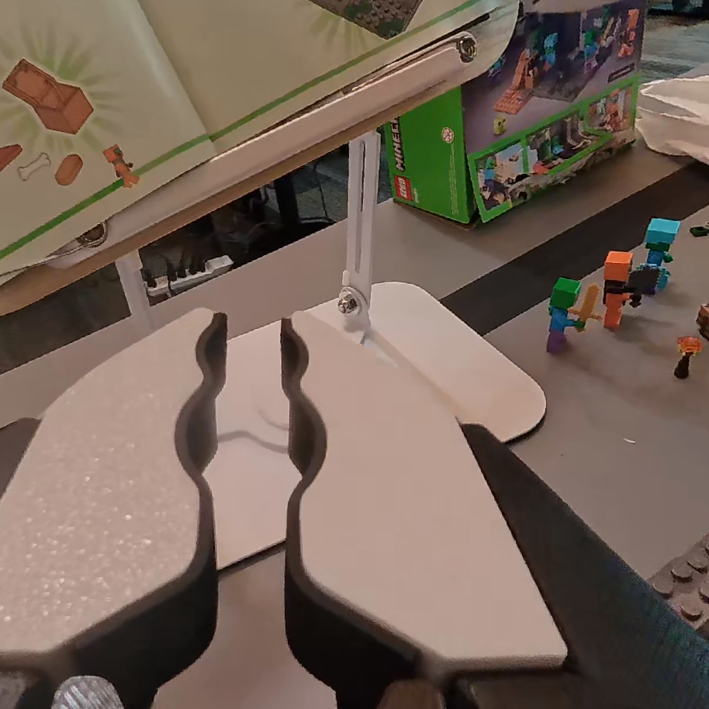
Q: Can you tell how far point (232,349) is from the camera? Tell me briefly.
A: 41.6 cm or so.
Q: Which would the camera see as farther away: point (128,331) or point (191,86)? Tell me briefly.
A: Point (128,331).
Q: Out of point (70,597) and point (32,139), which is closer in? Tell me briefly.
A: Point (70,597), by the look of it.
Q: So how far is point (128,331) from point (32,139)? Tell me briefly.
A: Around 27.8 cm.
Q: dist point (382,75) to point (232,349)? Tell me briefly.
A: approx 20.9 cm
